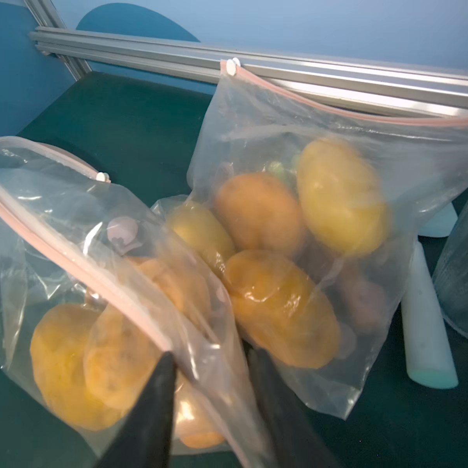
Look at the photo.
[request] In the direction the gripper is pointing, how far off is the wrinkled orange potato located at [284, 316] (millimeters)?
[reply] About 62 mm
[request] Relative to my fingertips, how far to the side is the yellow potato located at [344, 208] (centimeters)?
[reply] 9 cm to the right
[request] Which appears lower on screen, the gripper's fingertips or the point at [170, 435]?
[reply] The point at [170, 435]
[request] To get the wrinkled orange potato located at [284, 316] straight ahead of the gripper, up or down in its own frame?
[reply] Down
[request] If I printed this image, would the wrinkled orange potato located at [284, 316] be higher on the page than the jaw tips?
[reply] Yes
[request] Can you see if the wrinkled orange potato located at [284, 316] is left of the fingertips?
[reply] No
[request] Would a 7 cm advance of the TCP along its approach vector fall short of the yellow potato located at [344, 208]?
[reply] Yes
